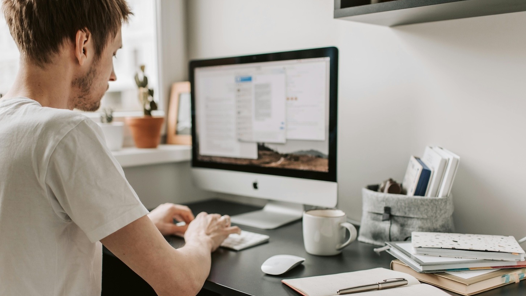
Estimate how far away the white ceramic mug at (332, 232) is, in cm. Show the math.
Endpoints: (302, 232), (357, 232)
Physical size ≈ 13.5 cm
Size in pixels = 357 - 302 = 55 px
Focal length ≈ 450 px
Depth = focal length * physical size / size in pixels = 450 * 13.5 / 55 = 110.5 cm
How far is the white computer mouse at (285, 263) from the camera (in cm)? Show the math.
Endpoints: (262, 271), (298, 256)
Physical size ≈ 8.8 cm
Size in pixels = sqrt((298 - 262)^2 + (271 - 256)^2) = 39 px
Depth = focal length * physical size / size in pixels = 450 * 8.8 / 39 = 101.5 cm
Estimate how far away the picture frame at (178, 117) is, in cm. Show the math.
Endpoints: (179, 81), (178, 144)
Physical size ≈ 26.4 cm
Size in pixels = sqrt((179 - 178)^2 + (144 - 81)^2) = 63 px
Depth = focal length * physical size / size in pixels = 450 * 26.4 / 63 = 188.6 cm
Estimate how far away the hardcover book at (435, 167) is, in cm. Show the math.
Endpoints: (439, 153), (425, 196)
Physical size ≈ 11.1 cm
Size in pixels = sqrt((439 - 425)^2 + (196 - 153)^2) = 45 px
Depth = focal length * physical size / size in pixels = 450 * 11.1 / 45 = 111.0 cm
